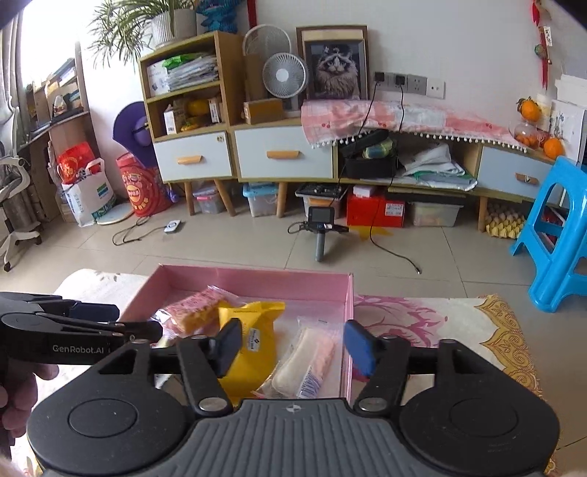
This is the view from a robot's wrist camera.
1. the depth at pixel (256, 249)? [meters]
1.007
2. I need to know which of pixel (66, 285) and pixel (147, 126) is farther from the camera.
pixel (147, 126)
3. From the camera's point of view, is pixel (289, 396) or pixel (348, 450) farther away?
pixel (289, 396)
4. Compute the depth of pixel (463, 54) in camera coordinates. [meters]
0.742
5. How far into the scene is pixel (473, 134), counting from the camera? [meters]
0.743
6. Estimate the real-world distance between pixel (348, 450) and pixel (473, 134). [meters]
1.056
